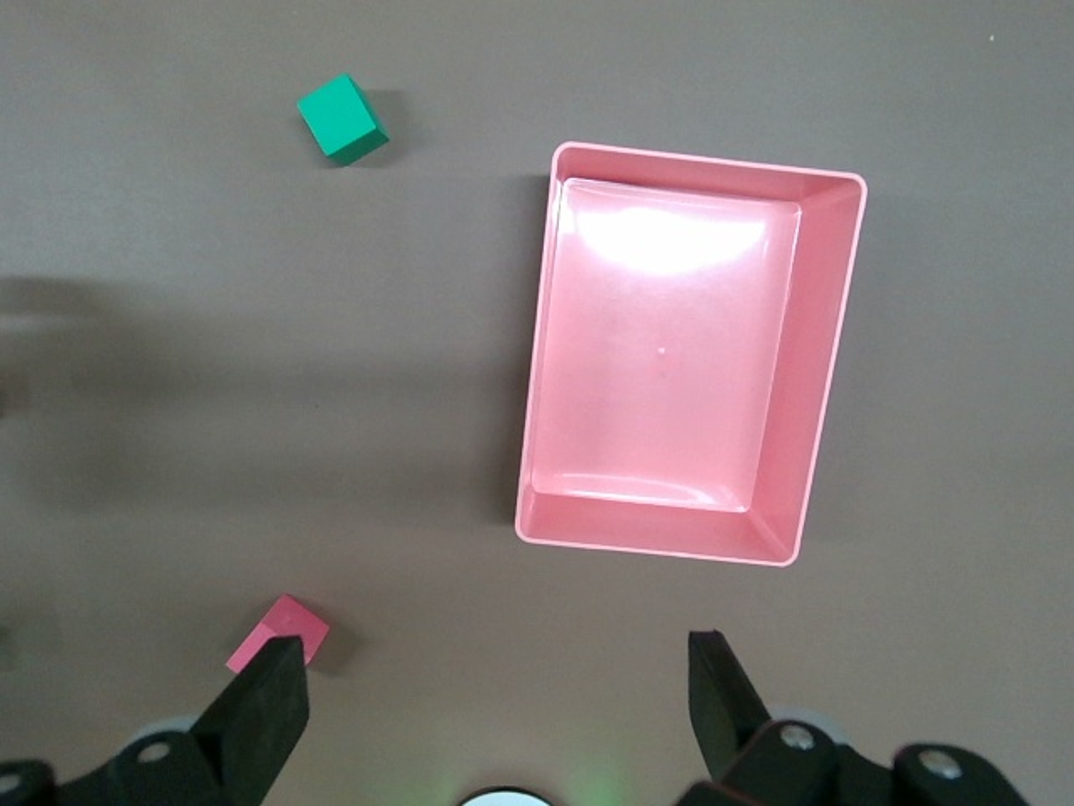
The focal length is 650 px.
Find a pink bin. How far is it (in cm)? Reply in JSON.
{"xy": [831, 336], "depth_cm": 53.3}
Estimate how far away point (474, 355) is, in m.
0.625
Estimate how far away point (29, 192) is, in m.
0.597
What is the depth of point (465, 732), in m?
0.714
